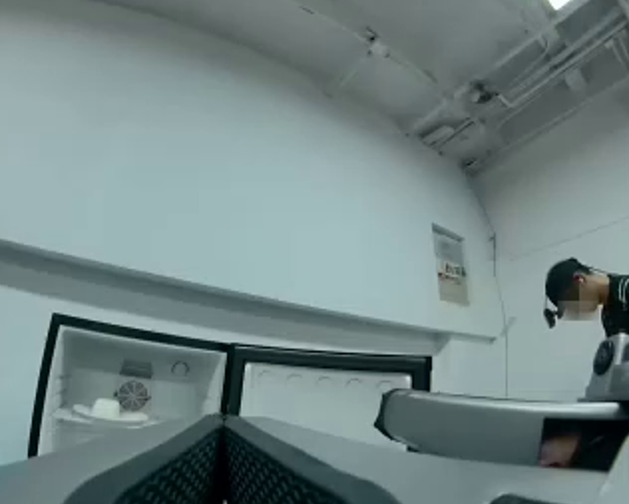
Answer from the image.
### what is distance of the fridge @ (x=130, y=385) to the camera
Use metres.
Approximately 0.66 m.

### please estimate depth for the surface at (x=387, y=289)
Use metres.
Maybe 1.74 m.

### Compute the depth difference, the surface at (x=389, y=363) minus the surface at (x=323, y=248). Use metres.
Approximately -0.97 m.

